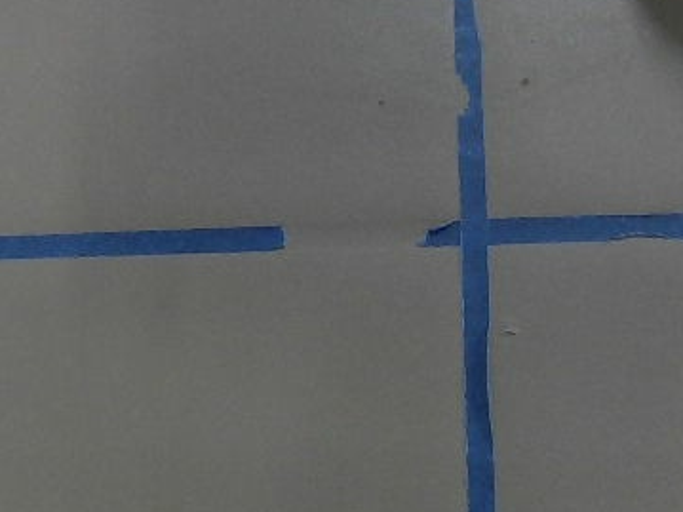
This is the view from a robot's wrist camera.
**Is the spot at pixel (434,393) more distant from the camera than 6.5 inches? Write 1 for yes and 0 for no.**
1

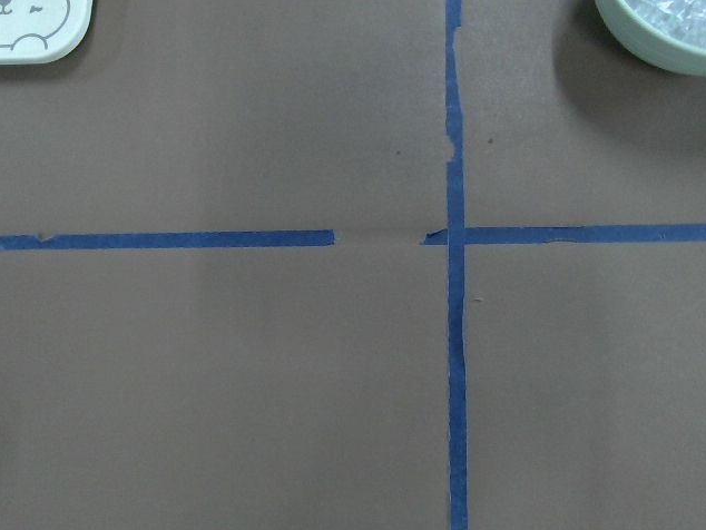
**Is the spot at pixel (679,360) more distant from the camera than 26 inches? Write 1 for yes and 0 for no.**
0

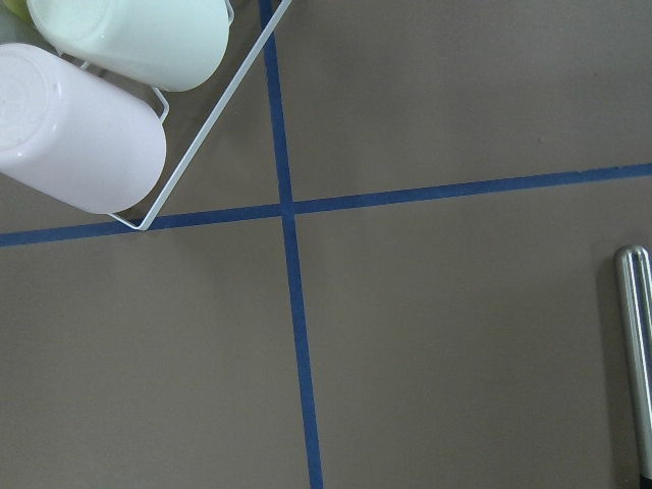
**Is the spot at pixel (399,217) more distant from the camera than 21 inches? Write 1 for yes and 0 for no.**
0

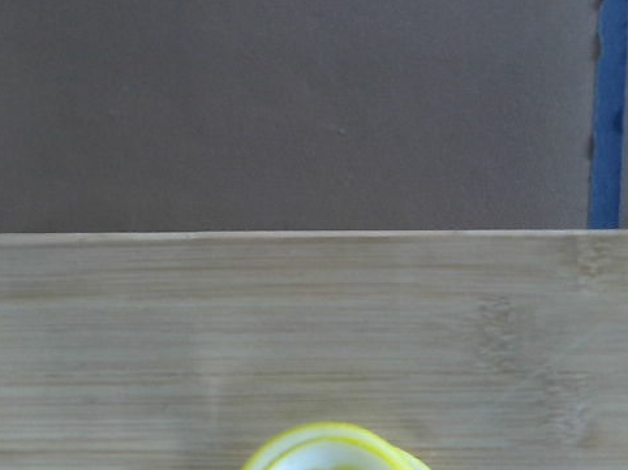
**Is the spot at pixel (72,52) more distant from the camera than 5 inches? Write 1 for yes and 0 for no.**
1

